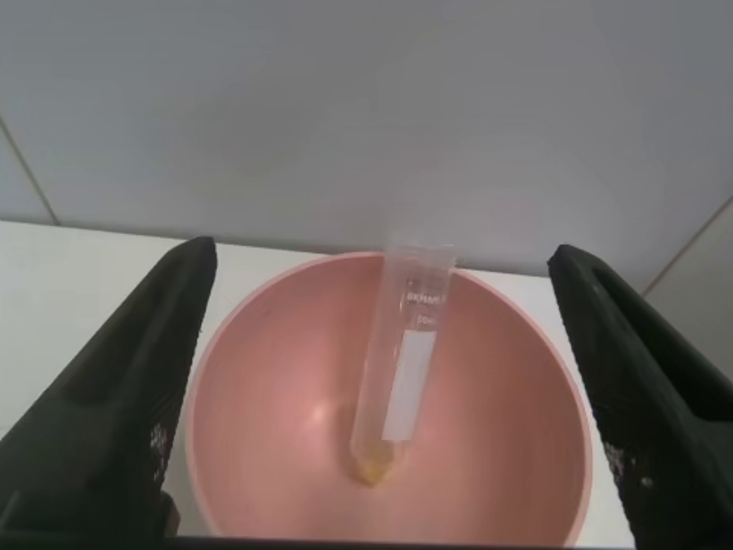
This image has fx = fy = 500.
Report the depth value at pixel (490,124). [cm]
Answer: Estimated at 24.7 cm.
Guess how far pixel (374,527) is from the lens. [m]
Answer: Approximately 0.220 m.
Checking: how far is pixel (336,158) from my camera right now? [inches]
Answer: Pixel (336,158) sits about 10.5 in away.
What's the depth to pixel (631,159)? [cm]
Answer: Around 26.0 cm.
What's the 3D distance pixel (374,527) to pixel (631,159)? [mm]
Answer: Best guess: 220 mm.
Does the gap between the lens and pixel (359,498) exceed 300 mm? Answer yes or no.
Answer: No
